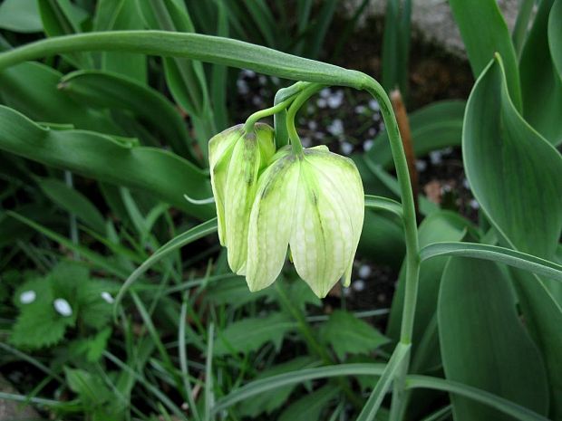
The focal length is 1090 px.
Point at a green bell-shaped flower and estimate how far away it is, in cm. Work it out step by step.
Position in the image: (305, 219)
Edges: (262, 288), (327, 150)
Size in pixels = sqrt((327 - 262)^2 + (288 - 150)^2) = 153 px
Physical size: about 3.8 cm
Depth = focal length * physical size / size in pixels = 1090 * 3.8 / 153 = 27.1 cm
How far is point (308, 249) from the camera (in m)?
0.279
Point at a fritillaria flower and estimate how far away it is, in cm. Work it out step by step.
Position in the image: (237, 183)
Edges: (230, 268), (243, 127)
Size in pixels = sqrt((243 - 230)^2 + (268 - 127)^2) = 142 px
Physical size: about 3.7 cm
Depth = focal length * physical size / size in pixels = 1090 * 3.7 / 142 = 28.4 cm
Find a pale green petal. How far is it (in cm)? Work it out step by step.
Position in the image: (326, 220)
Edges: (321, 296), (332, 153)
Size in pixels = sqrt((332 - 321)^2 + (296 - 153)^2) = 143 px
Physical size: about 3.6 cm
Depth = focal length * physical size / size in pixels = 1090 * 3.6 / 143 = 27.4 cm
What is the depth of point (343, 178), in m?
0.276
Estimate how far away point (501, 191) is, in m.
0.383
